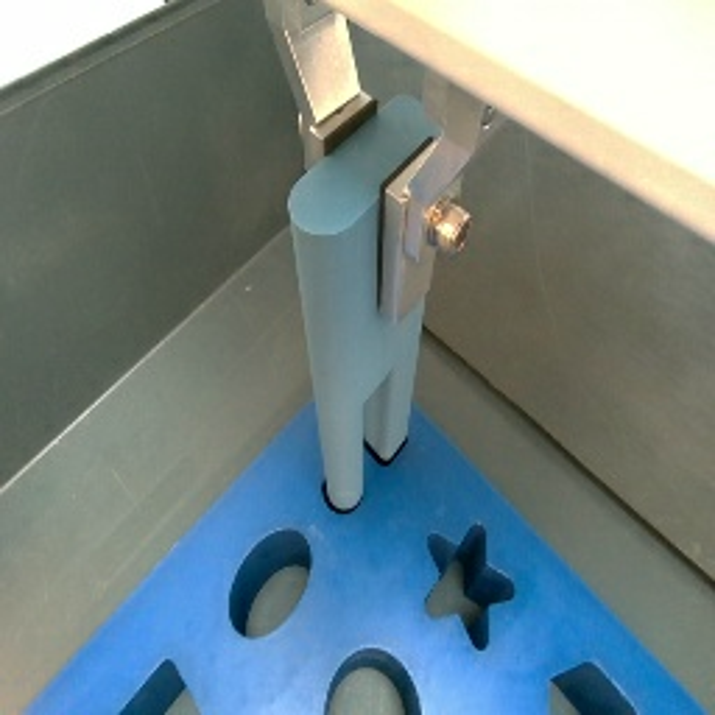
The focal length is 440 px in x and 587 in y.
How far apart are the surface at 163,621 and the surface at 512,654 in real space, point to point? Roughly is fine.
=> 17 centimetres.
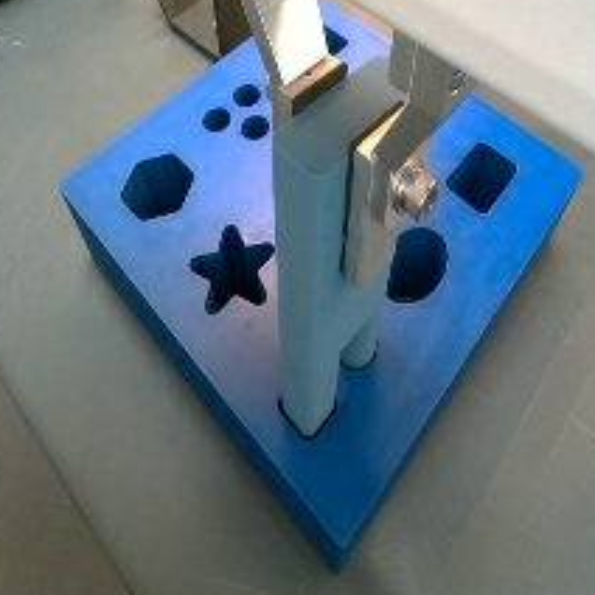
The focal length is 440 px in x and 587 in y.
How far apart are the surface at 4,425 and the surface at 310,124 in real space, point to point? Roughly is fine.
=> 22 centimetres.
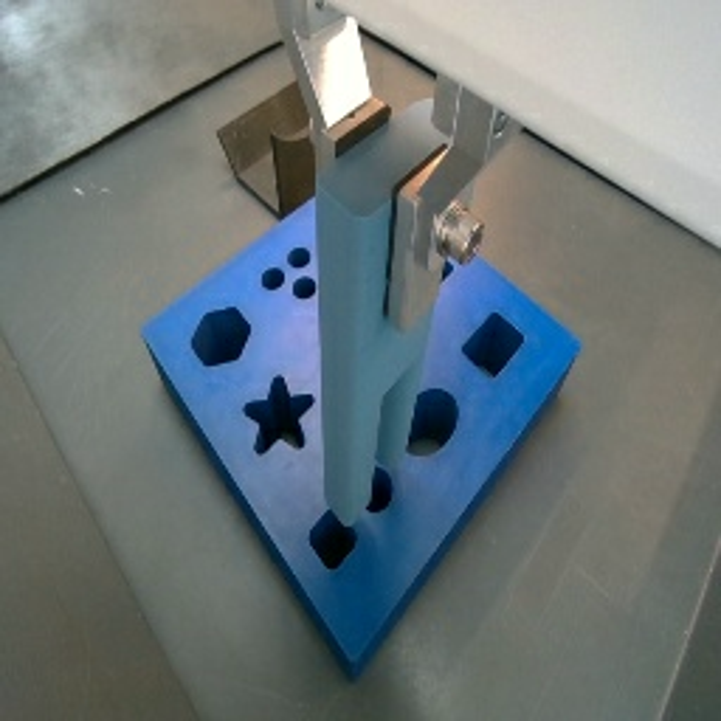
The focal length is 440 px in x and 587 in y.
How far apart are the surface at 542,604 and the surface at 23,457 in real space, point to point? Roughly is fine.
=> 36 centimetres.
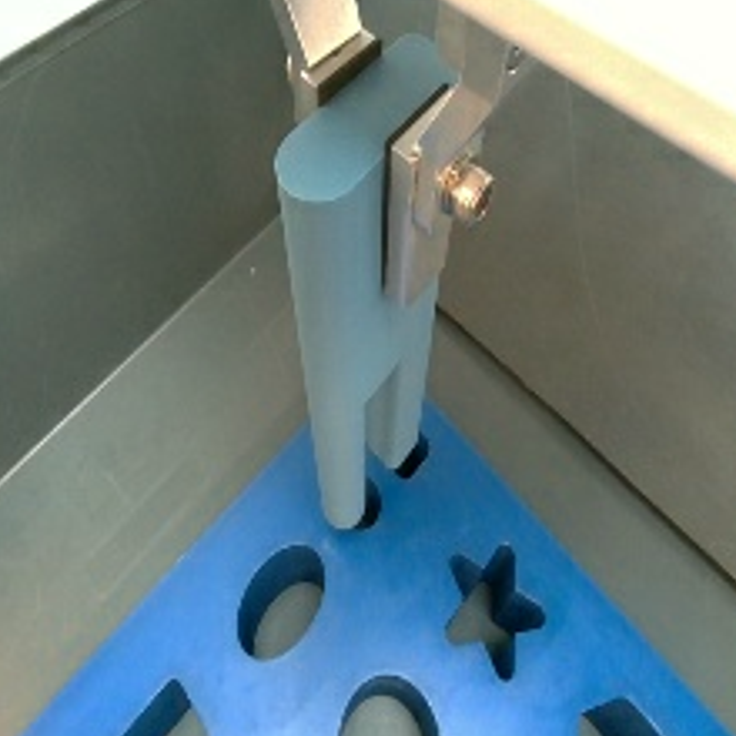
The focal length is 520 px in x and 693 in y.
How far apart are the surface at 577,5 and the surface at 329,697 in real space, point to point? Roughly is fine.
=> 22 centimetres.
